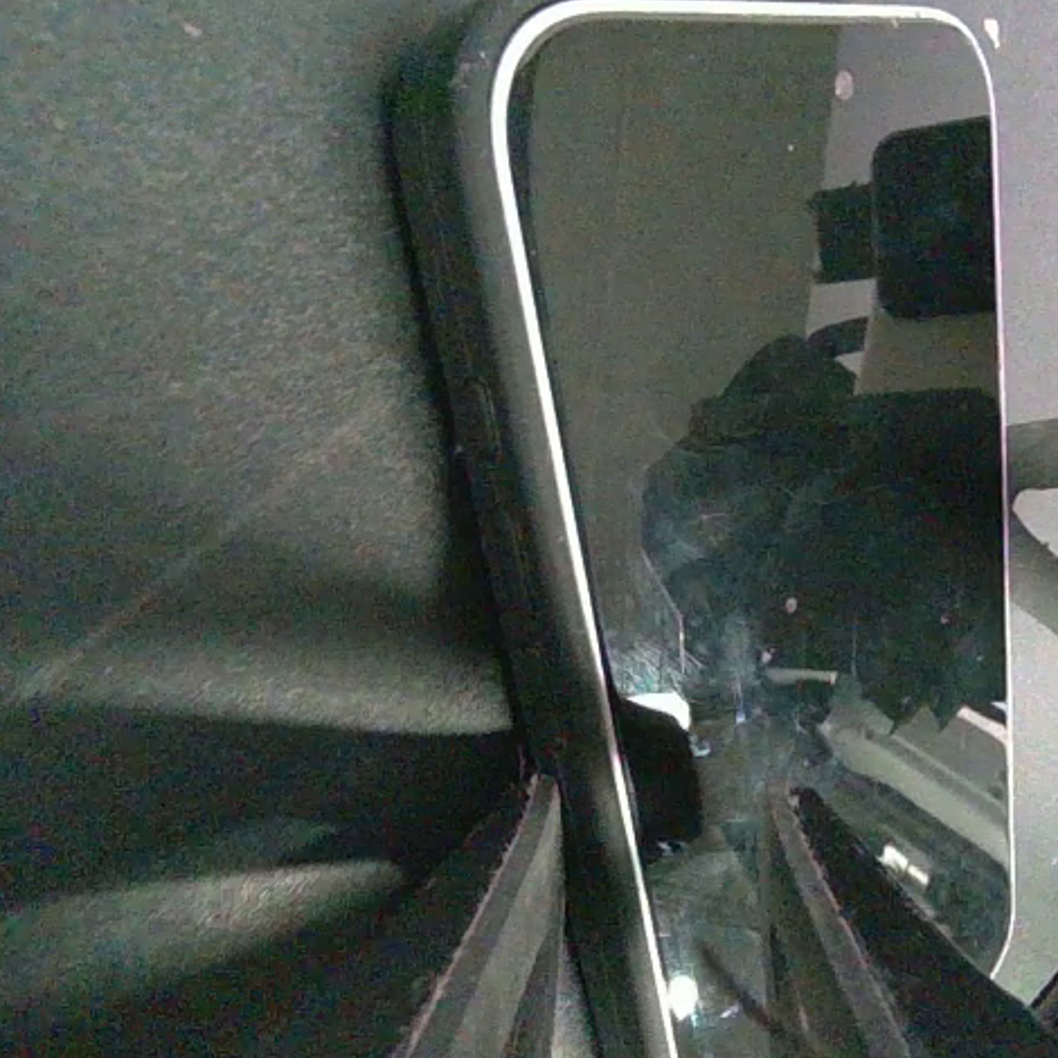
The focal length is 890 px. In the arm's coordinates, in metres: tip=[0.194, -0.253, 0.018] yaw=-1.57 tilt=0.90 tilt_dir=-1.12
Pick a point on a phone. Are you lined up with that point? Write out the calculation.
Phone: pixel (705, 230)
Going straight down, the gripper lands at: (660, 835)
Error right in the image ≈ 0.001 m
Error up in the image ≈ 0.063 m
Image right, in the arm's axes = (cos(yaw), sin(yaw)) = (cos(-1.57), sin(-1.57)) = (0.001, -1.000)
Image up, in the arm's axes = (-sin(yaw), cos(yaw)) = (1.000, 0.001)
Move = error right × image right + error up × image up = 0.001 × (0.001, -1.000) + 0.063 × (1.000, 0.001) = (0.063, -0.001) m
Target = tip + move = (0.194, -0.253) + (0.063, -0.001) = (0.257, -0.254) m
Length of the move = √(0.063² + (-0.001)²) = 0.063 m
Lined up (within 0.02 m)? 0.063 ≥ 0.02, so no
